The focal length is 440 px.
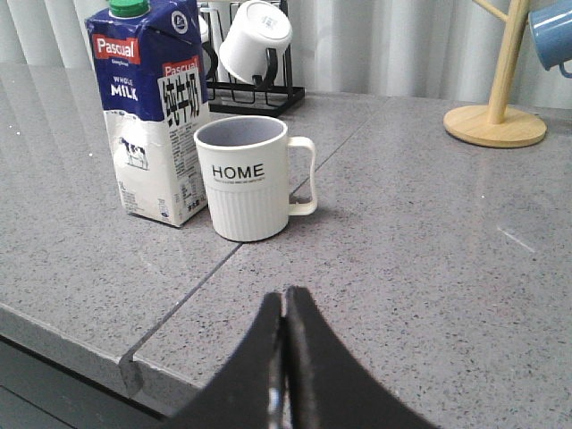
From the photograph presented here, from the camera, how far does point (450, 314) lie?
12.44 inches

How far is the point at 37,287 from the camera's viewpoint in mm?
368

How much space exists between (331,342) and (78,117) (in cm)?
77.0

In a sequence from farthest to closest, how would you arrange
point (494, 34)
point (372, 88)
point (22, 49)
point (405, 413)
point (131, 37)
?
point (22, 49) → point (372, 88) → point (494, 34) → point (131, 37) → point (405, 413)

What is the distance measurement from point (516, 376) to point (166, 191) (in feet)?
1.02

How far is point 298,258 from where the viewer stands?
1.248 ft

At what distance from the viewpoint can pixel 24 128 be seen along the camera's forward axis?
711mm

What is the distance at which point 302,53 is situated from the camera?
0.82 meters

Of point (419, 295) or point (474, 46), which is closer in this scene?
point (419, 295)

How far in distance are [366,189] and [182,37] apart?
0.24 m

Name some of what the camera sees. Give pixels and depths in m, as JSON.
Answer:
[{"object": "milk", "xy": [150, 111], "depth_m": 0.372}, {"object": "cup", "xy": [248, 177], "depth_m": 0.369}]

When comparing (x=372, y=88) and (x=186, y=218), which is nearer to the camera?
(x=186, y=218)

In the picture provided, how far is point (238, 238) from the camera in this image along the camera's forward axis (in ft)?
1.32

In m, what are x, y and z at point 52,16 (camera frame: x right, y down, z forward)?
(-0.555, -0.451, 1.066)

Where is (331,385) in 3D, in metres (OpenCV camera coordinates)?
(0.008, 0.029, 0.071)

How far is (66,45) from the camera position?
1.09 m

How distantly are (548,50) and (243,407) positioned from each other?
1.885 feet

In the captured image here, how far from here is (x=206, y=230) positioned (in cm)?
42.7
